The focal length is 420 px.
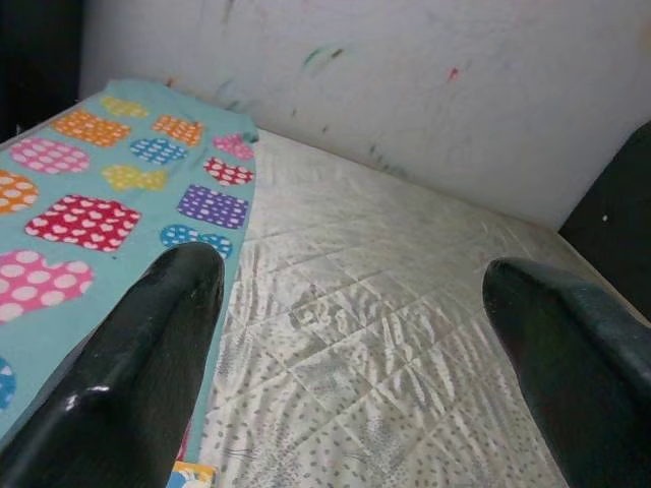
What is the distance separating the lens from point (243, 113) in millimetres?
1377

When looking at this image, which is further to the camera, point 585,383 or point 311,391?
point 311,391

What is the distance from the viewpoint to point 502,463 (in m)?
0.586

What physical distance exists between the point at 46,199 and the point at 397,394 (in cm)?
64.7

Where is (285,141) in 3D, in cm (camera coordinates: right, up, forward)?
(-14.1, 33.2, 134.9)

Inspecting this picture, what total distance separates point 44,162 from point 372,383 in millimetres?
705

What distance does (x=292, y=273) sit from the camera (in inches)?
30.59

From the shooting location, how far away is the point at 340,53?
4.278ft

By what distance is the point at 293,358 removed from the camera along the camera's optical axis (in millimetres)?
606

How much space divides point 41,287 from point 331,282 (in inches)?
18.14

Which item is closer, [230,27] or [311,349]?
[311,349]

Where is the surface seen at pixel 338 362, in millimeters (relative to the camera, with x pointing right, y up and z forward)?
(14, -181, 633)

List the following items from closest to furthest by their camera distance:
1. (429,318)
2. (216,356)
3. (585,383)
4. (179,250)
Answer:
(585,383) < (179,250) < (216,356) < (429,318)

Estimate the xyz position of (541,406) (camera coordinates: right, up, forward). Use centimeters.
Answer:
(4.1, -3.1, 7.9)

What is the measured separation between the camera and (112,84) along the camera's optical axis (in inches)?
44.85

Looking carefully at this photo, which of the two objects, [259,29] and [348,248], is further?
[259,29]

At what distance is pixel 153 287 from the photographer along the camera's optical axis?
0.247 ft

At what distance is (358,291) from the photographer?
80.7cm

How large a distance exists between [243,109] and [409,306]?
90.4 centimetres

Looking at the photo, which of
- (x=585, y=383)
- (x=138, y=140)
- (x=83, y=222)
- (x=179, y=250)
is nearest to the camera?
(x=585, y=383)

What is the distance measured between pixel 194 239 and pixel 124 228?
0.378ft

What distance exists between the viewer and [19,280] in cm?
54.1

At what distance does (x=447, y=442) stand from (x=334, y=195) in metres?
0.715
